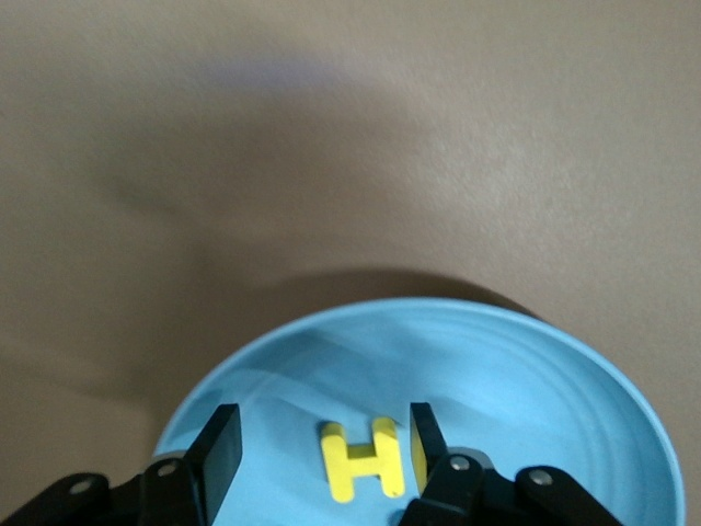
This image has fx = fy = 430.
Q: what is distance of the point at 510,281 to the camera
A: Approximately 6.1 in.
Q: Tell me how far it is between the point at 673,61 and the point at 141,45.
A: Around 6.8 in, point to point.
Q: How far into the scene is the point at 635,233, counting from the camera?
A: Approximately 5.9 in.
Q: What's the range from the camera to the point at 346,281?
A: It's about 6.1 in away.
Q: What's the z-distance of the point at 615,256 from the camera?
A: Around 6.0 in.
